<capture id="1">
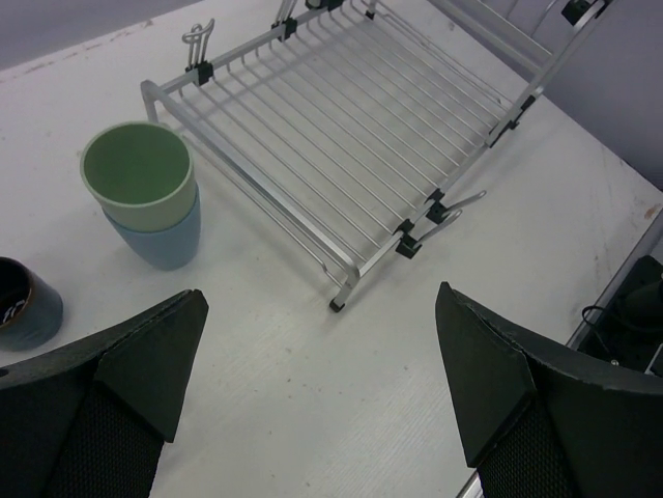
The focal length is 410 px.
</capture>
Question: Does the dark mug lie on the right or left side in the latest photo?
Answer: left

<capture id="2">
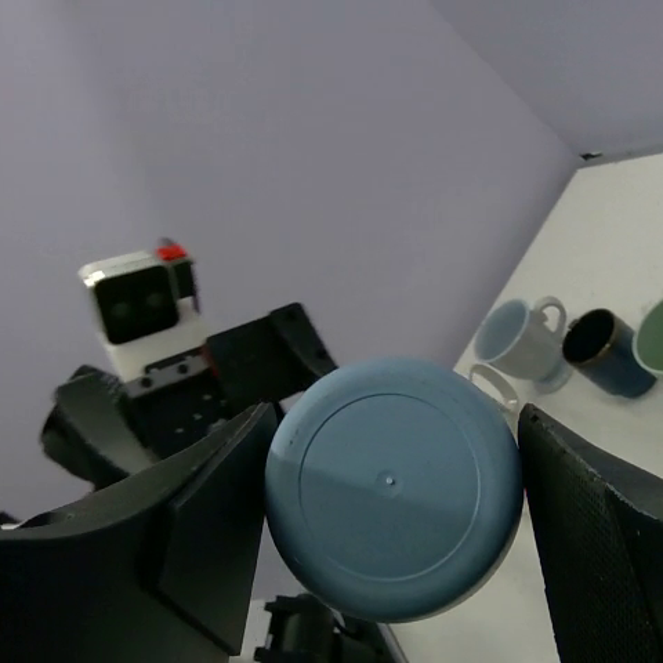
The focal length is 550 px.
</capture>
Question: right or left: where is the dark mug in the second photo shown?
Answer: right

